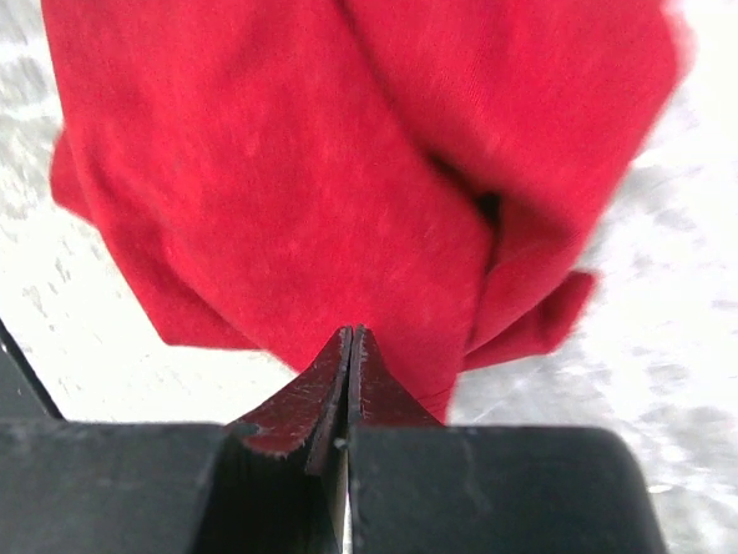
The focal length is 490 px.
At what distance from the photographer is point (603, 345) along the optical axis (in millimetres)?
220

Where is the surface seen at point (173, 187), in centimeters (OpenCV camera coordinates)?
(-6.6, -3.0, 16.5)

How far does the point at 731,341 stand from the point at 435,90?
0.576 feet

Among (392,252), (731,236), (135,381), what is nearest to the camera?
(392,252)

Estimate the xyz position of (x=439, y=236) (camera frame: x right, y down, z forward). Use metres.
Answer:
(0.022, -0.013, 0.155)

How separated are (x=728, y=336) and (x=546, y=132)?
0.478ft

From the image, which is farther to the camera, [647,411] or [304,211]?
[647,411]

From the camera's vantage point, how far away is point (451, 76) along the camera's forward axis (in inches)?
5.31

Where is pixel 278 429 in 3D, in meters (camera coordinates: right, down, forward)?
(-0.014, 0.023, 0.074)

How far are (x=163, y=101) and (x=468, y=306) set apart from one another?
12.2 centimetres

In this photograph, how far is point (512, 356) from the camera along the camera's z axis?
0.21m

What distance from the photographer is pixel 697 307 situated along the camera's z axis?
0.21 metres

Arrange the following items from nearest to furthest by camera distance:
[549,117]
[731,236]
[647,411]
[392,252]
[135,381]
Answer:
[549,117]
[392,252]
[731,236]
[647,411]
[135,381]

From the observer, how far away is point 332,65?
0.15 m

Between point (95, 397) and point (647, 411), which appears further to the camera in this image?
point (95, 397)

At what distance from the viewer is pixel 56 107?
0.791 ft

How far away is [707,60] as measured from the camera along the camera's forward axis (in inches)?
7.38

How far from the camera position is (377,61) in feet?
0.48

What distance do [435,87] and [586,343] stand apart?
0.14 metres

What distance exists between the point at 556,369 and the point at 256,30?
186 mm

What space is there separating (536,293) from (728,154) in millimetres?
113

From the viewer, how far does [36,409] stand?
11.29 inches

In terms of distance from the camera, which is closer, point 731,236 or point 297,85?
point 297,85
